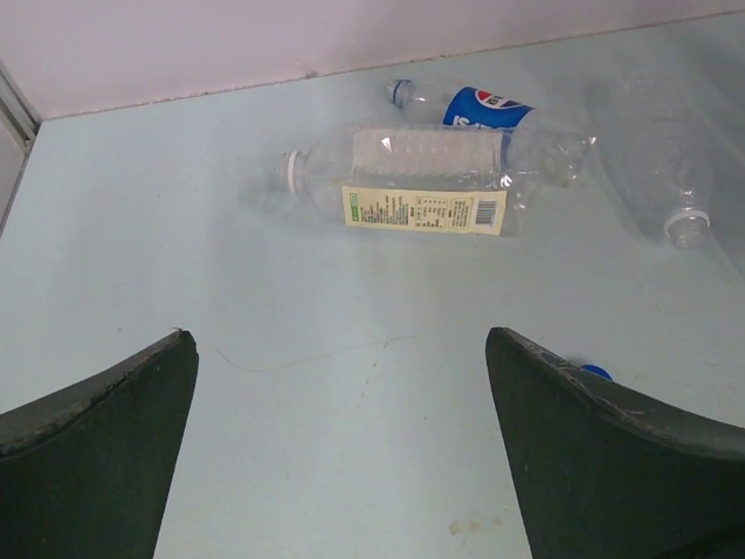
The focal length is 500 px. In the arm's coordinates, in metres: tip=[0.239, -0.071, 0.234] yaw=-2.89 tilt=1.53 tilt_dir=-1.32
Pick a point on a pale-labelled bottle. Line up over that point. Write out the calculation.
Pale-labelled bottle: pixel (423, 186)
Spot straight below the gripper: (371, 513)
Error right in the image ≈ 0.056 m
Error up in the image ≈ 0.239 m
Image right, in the arm's axes = (cos(yaw), sin(yaw)) = (cos(-2.89), sin(-2.89)) = (-0.969, -0.249)
Image up, in the arm's axes = (-sin(yaw), cos(yaw)) = (0.249, -0.969)
Move = error right × image right + error up × image up = 0.056 × (-0.969, -0.249) + 0.239 × (0.249, -0.969) = (0.005, -0.246) m
Goal = tip + move = (0.239, -0.071) + (0.005, -0.246) = (0.244, -0.317) m
Distance to move = √(0.005² + (-0.246)²) = 0.246 m
Lined up before the move (within 0.02 m)? 0.246 ≥ 0.02, so no
